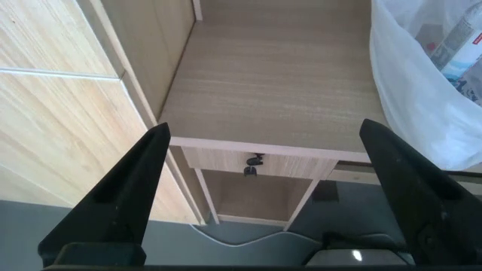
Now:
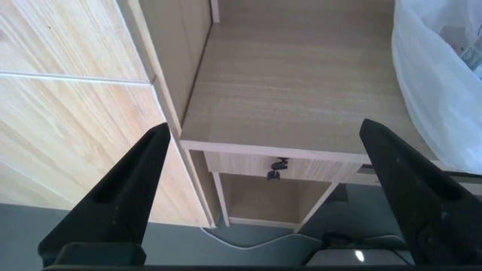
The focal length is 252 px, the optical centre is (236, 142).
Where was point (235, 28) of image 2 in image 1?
[217, 26]
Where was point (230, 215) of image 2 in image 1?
[218, 213]
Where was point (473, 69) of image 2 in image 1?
[442, 66]
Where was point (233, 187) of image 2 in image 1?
[222, 185]
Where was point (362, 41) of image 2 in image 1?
[343, 38]
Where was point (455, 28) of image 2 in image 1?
[432, 26]
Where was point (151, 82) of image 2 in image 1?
[119, 77]
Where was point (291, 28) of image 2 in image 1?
[274, 26]
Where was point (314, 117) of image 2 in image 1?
[289, 114]
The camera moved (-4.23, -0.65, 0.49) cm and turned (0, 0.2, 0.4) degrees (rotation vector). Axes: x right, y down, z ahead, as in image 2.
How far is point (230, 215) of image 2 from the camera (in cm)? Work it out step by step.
Match in image 1: (218, 213)
Lens distortion: small
With the camera's turn undone = (218, 213) rotated by (0, -0.2, -0.4) degrees = (218, 213)
Shift in x = 218 - 230 = -12 px
Pixels from centre = 218 - 236 = -18 px
Depth = (focal length * move right - pixels from centre * move ahead) / shift = (252 * (-4.23) - (-18) * 0.49) / (-12) = (-1065.96 - (-8.82)) / (-12) = -1057.14 / (-12) = 88.1 cm
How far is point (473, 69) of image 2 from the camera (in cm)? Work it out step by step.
Match in image 1: (442, 66)
Lens distortion: too large to triangulate
Depth: about 35.9 cm
